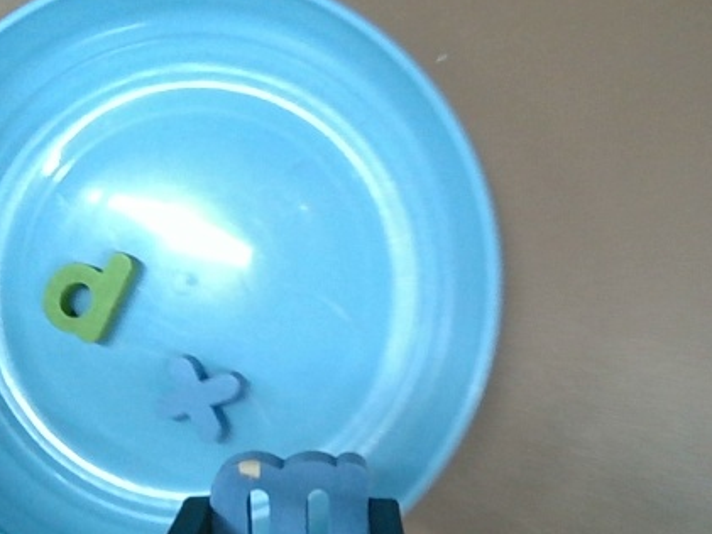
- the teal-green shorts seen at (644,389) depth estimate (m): teal-green shorts not visible
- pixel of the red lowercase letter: no red lowercase letter visible
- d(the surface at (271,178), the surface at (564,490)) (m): 0.147
